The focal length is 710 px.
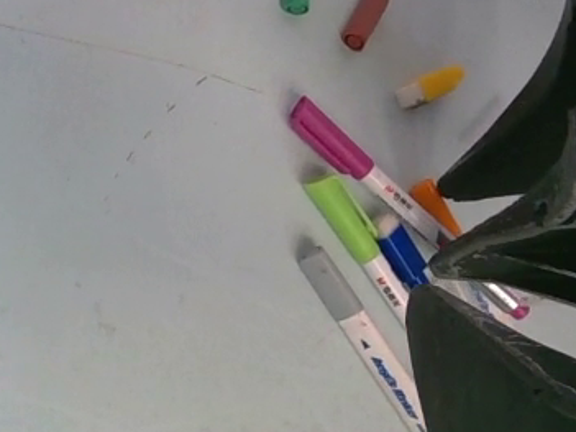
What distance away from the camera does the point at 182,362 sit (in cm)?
25.5

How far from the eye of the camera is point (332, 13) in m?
0.329

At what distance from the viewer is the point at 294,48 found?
0.313m

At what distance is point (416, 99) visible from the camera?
33.6 cm

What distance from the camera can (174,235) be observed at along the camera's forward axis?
0.860 ft

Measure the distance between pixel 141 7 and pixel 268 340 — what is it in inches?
5.50

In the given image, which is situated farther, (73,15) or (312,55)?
(312,55)

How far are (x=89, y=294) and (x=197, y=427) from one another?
0.063 meters

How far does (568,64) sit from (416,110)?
0.335ft

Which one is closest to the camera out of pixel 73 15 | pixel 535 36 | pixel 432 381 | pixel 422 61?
pixel 432 381

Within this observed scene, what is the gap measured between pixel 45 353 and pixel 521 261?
0.585ft

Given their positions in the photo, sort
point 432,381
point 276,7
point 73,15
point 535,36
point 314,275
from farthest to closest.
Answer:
1. point 535,36
2. point 276,7
3. point 314,275
4. point 73,15
5. point 432,381

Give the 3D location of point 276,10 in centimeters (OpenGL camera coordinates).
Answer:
(-0.6, 9.0, -31.0)

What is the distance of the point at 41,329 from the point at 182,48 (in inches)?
4.86

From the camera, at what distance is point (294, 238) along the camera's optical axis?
11.55 inches

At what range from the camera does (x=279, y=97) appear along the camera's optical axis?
303 mm

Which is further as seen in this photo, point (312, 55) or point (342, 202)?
point (312, 55)

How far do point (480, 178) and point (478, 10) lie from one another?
124 millimetres

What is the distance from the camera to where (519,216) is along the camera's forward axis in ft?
0.847

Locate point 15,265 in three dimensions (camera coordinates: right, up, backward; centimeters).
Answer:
(-9.1, -1.6, -22.7)

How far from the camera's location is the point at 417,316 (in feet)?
0.477

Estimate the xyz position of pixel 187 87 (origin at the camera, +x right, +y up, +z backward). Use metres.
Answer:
(-0.040, 0.051, -0.278)

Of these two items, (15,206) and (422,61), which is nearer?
(15,206)
